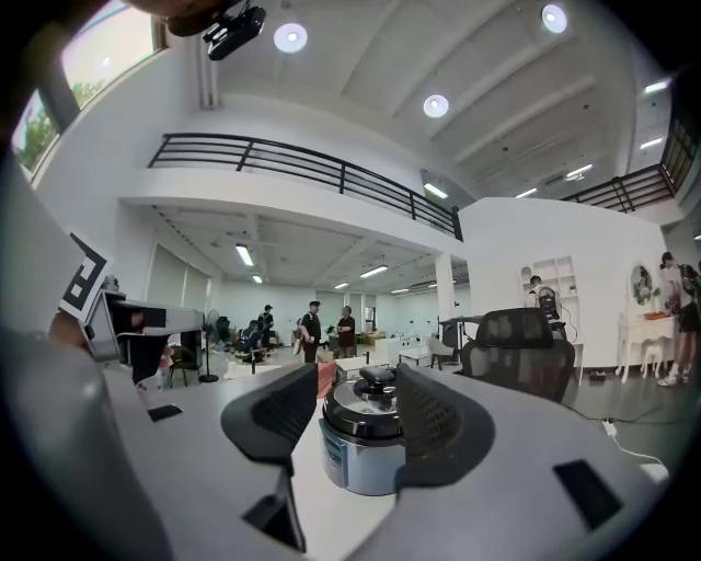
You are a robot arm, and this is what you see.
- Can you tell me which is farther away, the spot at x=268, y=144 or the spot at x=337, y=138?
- The spot at x=337, y=138
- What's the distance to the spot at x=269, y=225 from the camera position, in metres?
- 2.64 m
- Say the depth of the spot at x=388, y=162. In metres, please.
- 3.42 m
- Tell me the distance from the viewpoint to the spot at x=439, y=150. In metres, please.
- 4.17 m
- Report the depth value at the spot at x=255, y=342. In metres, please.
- 3.07 m
